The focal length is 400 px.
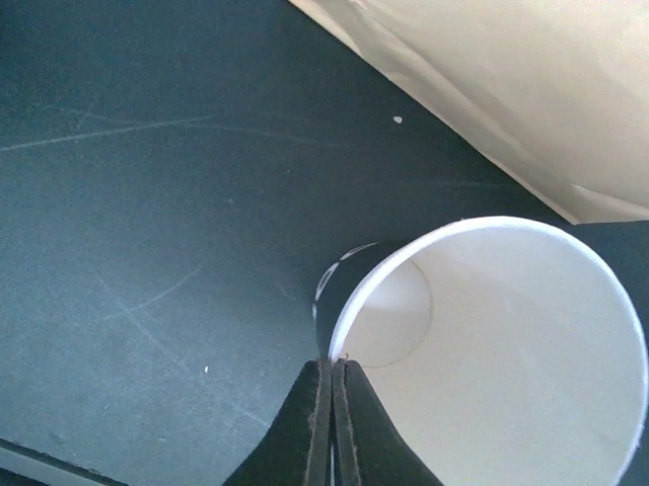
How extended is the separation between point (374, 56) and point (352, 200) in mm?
72

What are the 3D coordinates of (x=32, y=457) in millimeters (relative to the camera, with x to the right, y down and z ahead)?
(-135, 100, 184)

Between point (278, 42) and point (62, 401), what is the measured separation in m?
0.207

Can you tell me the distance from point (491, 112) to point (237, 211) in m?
0.124

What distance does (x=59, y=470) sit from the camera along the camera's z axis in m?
0.185

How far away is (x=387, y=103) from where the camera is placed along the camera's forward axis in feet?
0.699

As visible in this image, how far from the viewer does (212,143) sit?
0.653ft

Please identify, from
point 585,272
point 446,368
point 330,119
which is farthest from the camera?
point 330,119

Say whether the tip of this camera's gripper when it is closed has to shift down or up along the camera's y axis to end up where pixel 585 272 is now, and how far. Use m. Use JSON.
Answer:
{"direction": "up", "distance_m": 0.025}

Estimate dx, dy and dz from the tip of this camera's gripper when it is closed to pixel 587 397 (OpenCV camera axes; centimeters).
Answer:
(7.9, 1.3, 2.4)

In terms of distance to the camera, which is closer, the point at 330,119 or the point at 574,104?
the point at 574,104

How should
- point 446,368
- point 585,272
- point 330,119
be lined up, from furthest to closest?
point 330,119
point 446,368
point 585,272

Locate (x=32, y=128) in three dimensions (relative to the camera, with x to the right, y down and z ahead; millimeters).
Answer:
(-137, -56, 187)

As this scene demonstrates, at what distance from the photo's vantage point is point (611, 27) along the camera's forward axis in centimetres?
9.2

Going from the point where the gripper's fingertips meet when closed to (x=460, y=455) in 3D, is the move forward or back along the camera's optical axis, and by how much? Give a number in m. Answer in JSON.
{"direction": "forward", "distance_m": 0.039}

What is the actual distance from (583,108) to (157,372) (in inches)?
8.05

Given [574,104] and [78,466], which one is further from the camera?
[78,466]

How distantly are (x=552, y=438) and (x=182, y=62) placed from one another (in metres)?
0.222

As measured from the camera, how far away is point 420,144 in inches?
8.45

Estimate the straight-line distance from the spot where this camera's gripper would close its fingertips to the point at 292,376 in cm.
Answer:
11.3

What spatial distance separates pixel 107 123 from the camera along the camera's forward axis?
0.192 meters

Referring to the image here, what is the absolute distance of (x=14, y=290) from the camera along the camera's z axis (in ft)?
0.605

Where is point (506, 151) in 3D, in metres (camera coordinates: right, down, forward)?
(0.089, -0.044, 0.188)

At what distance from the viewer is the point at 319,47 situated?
0.208m

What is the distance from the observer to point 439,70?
0.523 ft

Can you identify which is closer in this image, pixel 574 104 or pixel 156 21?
pixel 574 104

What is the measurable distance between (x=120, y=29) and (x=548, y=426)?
248 millimetres
